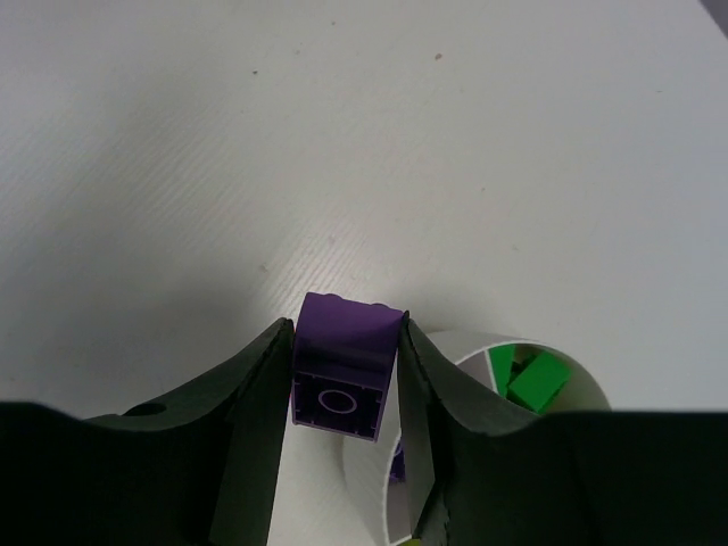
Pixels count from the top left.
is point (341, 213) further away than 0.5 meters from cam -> no
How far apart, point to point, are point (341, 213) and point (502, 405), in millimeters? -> 231 millimeters
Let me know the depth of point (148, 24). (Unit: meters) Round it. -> 0.26 meters
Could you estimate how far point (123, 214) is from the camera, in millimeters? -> 254 millimeters
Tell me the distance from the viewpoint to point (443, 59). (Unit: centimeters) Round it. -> 32 centimeters
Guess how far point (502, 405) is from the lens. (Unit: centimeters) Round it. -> 8 centimeters
